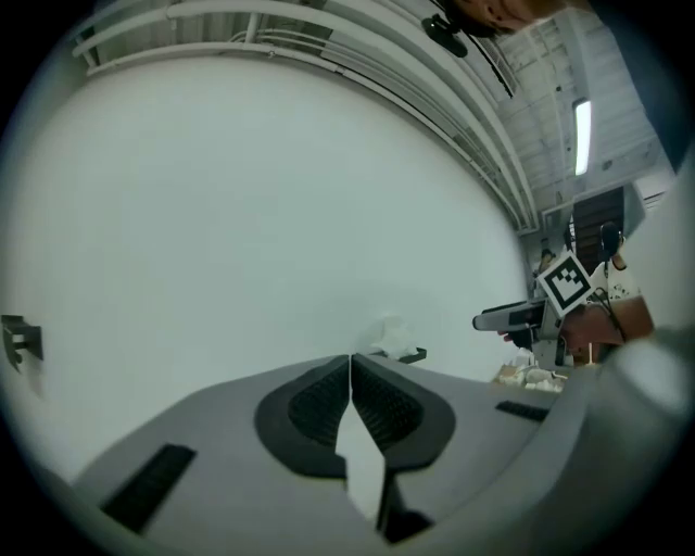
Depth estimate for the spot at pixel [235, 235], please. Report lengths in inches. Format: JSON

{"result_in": 11.7}

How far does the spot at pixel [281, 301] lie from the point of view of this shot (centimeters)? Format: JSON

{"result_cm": 32.5}

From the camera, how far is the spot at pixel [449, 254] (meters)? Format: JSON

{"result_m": 0.648}

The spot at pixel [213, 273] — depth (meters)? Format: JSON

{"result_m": 0.268}

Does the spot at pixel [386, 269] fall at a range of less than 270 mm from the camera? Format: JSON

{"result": false}

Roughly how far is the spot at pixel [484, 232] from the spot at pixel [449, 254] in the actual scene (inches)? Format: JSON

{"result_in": 26.6}

